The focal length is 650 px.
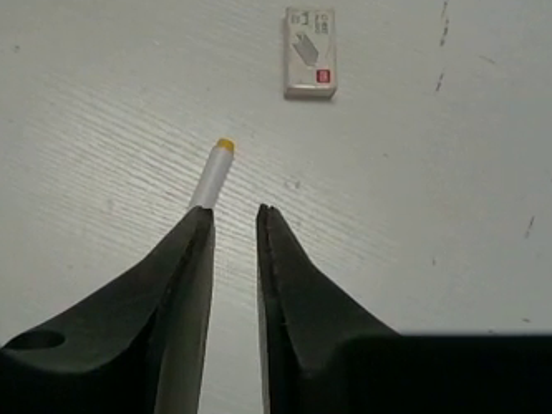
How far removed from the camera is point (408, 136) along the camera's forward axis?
0.401 m

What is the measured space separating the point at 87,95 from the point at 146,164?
5.6 cm

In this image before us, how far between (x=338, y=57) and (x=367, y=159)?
69 mm

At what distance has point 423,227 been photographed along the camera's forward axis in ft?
1.276

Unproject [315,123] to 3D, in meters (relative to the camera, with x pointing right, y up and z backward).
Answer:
(0.024, 0.051, -0.395)

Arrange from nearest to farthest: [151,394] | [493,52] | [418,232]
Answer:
[151,394] < [418,232] < [493,52]

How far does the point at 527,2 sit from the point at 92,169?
1.008ft

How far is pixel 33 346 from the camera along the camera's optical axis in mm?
74

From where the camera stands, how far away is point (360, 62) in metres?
0.408

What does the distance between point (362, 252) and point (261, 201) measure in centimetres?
6.6

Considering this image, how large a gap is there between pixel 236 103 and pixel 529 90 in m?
0.191

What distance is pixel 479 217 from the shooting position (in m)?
0.395

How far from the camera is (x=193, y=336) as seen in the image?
0.114 metres

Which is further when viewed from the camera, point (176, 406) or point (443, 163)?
point (443, 163)

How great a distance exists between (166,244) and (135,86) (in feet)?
0.939

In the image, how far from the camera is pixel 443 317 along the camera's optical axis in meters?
0.379

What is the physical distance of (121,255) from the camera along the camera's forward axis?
0.364 meters

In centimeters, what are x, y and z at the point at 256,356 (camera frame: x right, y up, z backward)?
(-1.1, -8.1, -36.1)

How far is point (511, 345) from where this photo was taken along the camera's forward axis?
35mm

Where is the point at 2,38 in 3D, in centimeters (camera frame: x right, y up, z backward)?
(-16.6, 10.2, -38.2)

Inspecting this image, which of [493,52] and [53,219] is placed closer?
[53,219]

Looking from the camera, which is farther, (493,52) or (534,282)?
(493,52)

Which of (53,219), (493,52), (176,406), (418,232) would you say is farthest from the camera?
(493,52)
